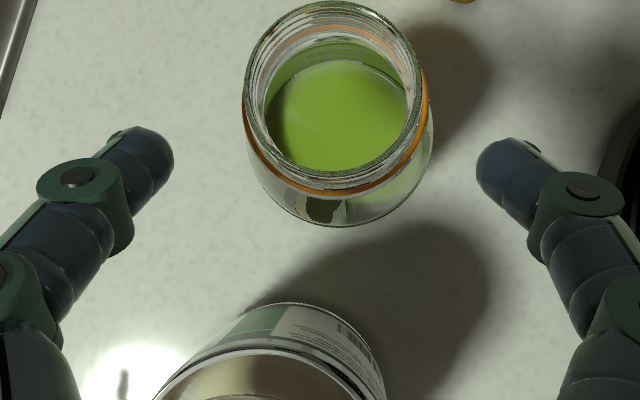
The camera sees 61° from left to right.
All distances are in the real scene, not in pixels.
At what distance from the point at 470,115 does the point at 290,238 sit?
0.327ft

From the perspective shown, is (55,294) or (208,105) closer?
(55,294)

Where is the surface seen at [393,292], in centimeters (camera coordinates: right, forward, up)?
(3.4, 24.9, -4.2)

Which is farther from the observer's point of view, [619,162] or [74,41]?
[74,41]

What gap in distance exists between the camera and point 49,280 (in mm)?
66

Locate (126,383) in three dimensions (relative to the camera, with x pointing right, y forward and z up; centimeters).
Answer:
(-9.1, 25.6, -8.6)

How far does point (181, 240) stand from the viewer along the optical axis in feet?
0.839

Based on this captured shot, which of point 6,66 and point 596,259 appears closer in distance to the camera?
point 596,259

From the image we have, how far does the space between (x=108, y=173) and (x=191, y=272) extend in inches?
7.17

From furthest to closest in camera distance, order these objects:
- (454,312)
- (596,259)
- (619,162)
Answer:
(454,312), (619,162), (596,259)

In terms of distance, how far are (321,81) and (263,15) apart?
86 millimetres

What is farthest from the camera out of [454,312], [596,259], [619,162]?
[454,312]

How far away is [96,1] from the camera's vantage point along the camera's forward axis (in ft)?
0.856

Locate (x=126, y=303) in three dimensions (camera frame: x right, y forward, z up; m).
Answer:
(-0.091, 0.257, -0.049)

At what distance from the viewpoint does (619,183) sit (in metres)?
0.223

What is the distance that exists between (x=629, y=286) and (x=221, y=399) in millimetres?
106

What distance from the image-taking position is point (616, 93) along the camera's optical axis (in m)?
0.246

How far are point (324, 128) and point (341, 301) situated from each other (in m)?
0.095

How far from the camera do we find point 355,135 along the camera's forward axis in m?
0.187

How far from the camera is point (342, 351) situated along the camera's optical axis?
18.9 centimetres

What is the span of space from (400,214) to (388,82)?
0.080 m

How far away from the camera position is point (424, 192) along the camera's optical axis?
0.250 metres

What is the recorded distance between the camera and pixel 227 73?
0.256 m
